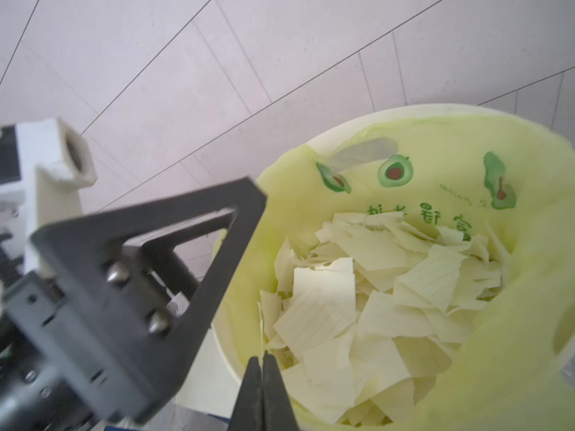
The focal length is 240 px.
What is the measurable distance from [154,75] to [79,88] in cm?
13.7

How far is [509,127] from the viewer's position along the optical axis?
18.4 cm

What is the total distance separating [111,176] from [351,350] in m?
0.537

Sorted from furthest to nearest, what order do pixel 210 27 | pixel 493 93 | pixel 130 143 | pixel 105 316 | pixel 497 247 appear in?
1. pixel 130 143
2. pixel 493 93
3. pixel 210 27
4. pixel 497 247
5. pixel 105 316

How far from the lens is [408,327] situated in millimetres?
207

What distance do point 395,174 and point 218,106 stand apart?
0.262 meters

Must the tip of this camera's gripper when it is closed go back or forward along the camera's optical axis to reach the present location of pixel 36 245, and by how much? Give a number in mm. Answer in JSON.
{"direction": "back", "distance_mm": 20}

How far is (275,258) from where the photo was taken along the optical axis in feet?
0.994

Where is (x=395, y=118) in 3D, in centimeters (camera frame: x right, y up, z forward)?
(10.2, 8.6, 25.1)

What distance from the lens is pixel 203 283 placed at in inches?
3.79

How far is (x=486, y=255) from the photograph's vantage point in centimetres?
25.1

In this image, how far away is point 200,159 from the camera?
0.430 m

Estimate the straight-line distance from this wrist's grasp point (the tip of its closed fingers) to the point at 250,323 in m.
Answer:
0.157

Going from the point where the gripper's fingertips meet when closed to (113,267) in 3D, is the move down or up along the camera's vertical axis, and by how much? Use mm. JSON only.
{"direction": "up", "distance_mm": 38}

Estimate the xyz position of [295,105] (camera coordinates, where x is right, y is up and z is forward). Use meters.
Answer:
(0.009, 0.148, 0.362)

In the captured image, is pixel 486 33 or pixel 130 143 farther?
pixel 130 143

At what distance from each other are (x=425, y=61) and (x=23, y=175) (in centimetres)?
39.7

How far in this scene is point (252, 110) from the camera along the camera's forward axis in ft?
1.208

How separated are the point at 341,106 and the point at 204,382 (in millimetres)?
364

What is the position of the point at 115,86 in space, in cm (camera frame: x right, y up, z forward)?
(-26.3, 18.3, 35.0)

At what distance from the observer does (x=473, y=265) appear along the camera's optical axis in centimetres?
25.1

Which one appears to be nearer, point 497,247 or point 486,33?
point 497,247

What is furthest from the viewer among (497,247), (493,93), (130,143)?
(130,143)

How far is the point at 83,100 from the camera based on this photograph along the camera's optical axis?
1.212 feet

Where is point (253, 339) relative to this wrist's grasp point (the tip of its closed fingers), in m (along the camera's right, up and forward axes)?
(-0.024, -0.057, 0.133)

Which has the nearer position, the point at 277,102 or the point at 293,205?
the point at 293,205

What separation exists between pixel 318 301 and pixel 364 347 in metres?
0.064
